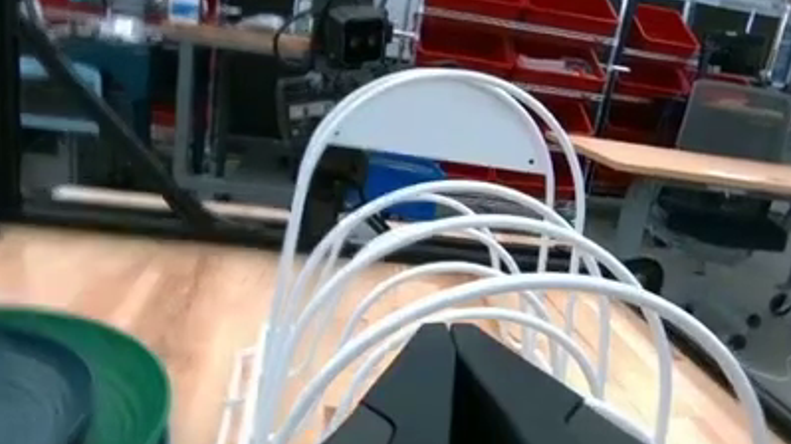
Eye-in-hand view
### Compute the lateral displacement of the green plate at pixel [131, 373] from the center of the fingertips.
A: left: 16.5 cm
B: right: 16.5 cm
A

### how far forward along the approach axis is the green plate relative to the finger tips
A: 23.4 cm
B: 34.8 cm
C: 15.7 cm
D: 51.8 cm
A

### Quick one: in the hand's frame, is the green plate up or down from the tool line, and how far?
A: down: 15.7 cm
B: up: 15.7 cm
A

